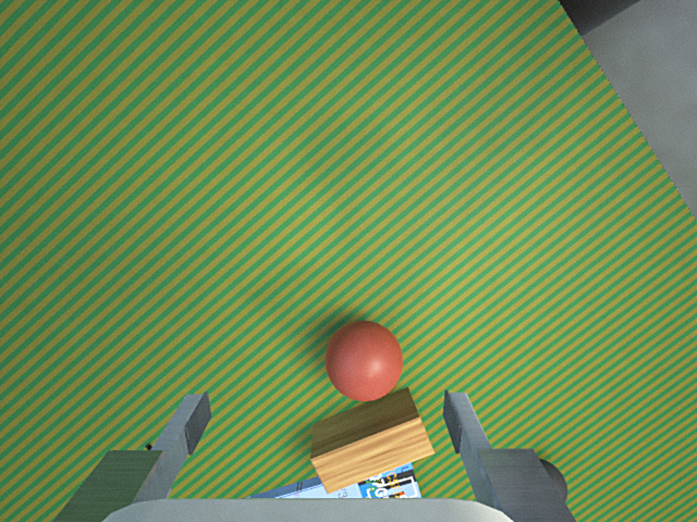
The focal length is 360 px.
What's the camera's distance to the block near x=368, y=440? about 268 mm
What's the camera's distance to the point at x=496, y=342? about 307 mm
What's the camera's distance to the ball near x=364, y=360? about 244 mm
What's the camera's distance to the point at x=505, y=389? about 316 mm
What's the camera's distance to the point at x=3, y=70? about 251 mm
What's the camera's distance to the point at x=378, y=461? about 271 mm
